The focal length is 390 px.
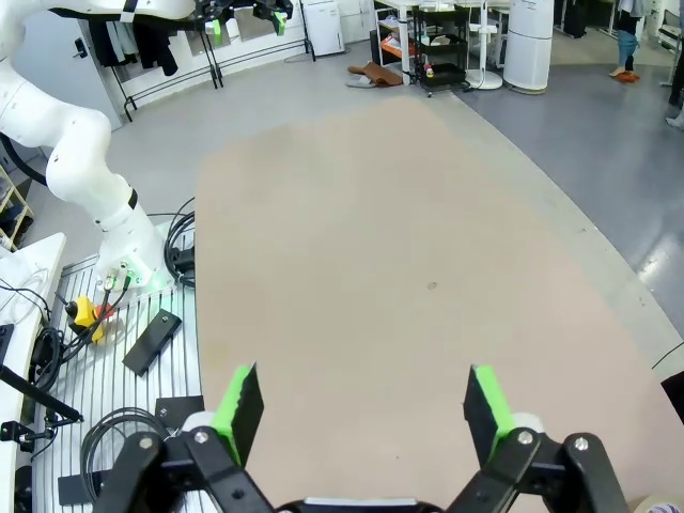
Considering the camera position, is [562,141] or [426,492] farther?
[562,141]

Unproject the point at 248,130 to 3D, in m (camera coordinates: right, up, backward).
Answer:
(-0.703, 1.017, -2.681)

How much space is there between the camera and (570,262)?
536 mm

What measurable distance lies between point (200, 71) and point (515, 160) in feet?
10.529

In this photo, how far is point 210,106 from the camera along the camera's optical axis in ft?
10.215

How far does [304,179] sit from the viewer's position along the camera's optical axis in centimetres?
76.1

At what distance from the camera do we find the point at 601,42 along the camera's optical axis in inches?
144.87

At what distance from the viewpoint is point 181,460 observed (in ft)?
0.284

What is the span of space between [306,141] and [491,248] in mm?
502

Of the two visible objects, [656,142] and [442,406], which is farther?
[656,142]

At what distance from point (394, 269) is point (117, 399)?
1.958 feet

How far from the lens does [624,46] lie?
8.818 ft

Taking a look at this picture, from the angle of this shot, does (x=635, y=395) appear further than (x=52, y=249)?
No

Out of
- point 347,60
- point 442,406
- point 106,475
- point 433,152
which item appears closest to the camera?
point 442,406

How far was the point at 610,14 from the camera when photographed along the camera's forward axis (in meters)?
3.731

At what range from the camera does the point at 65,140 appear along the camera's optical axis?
0.546m

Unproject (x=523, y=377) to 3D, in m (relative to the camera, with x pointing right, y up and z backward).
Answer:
(0.231, -0.142, -0.436)

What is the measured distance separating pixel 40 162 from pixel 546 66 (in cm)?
519.4

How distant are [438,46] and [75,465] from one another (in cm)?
302.1

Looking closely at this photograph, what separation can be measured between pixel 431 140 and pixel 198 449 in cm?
81.6

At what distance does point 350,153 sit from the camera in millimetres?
798

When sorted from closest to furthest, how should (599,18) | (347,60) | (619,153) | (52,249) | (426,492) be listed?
(426,492), (52,249), (619,153), (347,60), (599,18)

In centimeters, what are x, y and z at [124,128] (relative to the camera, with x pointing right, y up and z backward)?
(-215.8, 136.6, -318.4)
